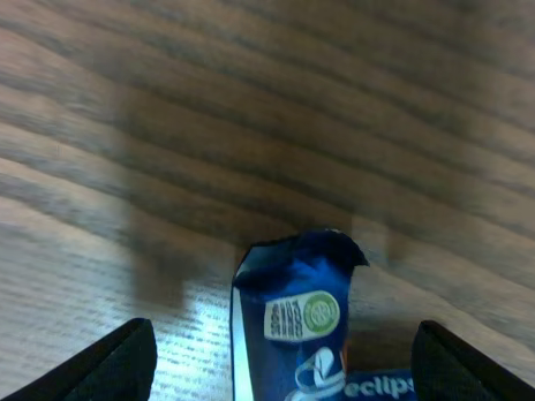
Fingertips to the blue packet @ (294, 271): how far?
About 2.0 cm straight-line.
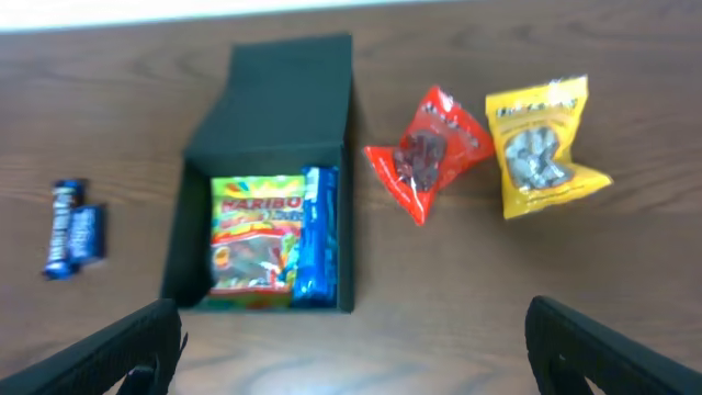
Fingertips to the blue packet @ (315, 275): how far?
About 28.8 cm straight-line.
